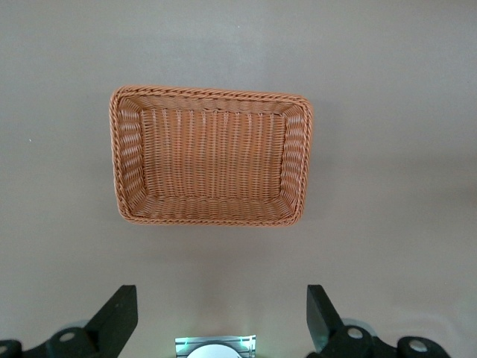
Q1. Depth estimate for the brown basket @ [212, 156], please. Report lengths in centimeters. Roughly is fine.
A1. 56 centimeters

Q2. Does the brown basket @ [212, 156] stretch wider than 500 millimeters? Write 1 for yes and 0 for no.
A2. 0

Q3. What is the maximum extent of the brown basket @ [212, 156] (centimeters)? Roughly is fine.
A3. 34 centimeters

